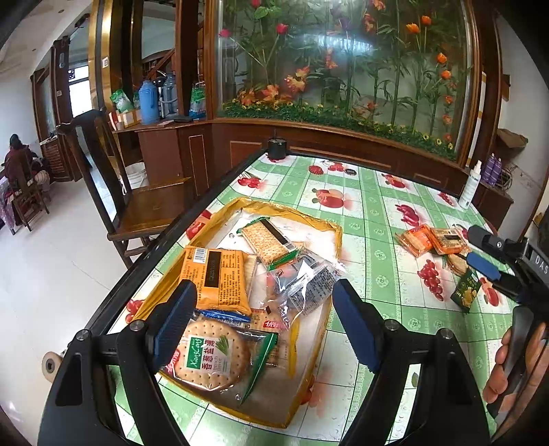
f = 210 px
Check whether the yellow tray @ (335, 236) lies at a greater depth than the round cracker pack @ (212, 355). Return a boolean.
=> True
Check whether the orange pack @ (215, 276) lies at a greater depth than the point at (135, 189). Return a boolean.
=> False
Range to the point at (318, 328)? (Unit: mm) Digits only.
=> 209
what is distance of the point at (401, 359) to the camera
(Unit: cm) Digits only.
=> 5.0
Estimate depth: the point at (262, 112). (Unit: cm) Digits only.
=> 122.9
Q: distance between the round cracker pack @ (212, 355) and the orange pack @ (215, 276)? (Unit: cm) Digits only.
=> 8.3
